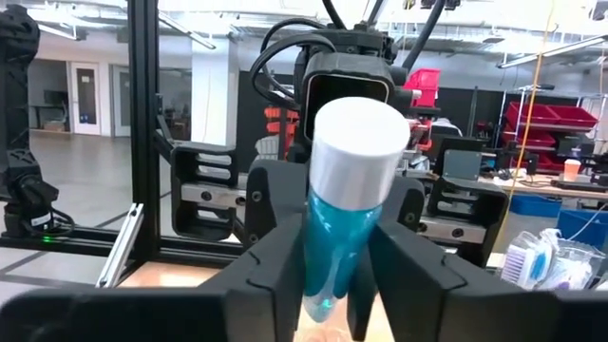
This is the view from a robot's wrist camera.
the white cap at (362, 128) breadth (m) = 0.019
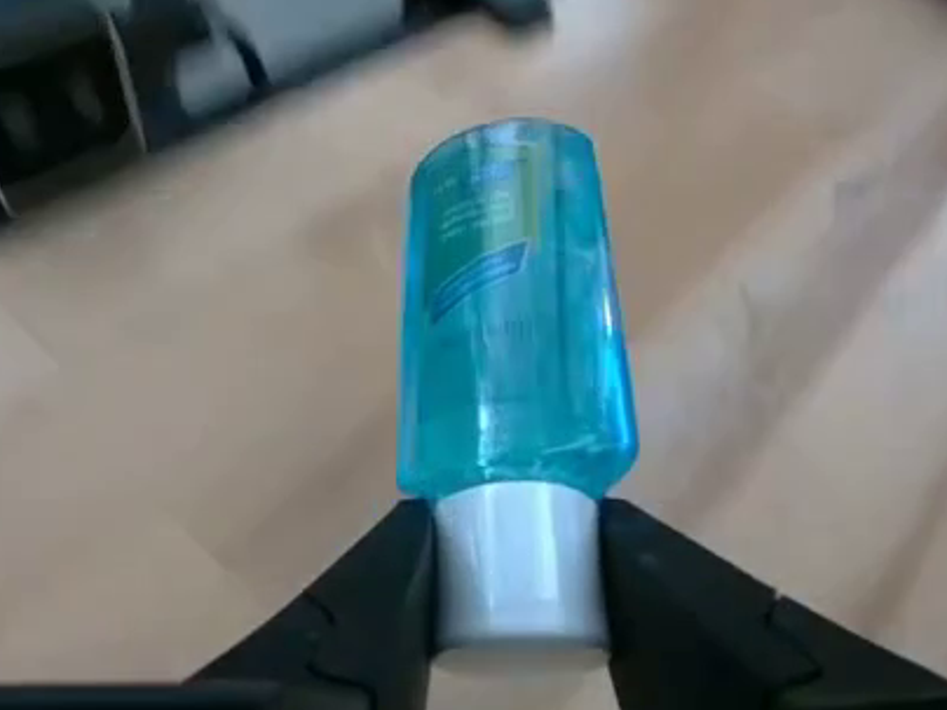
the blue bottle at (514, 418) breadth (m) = 0.034
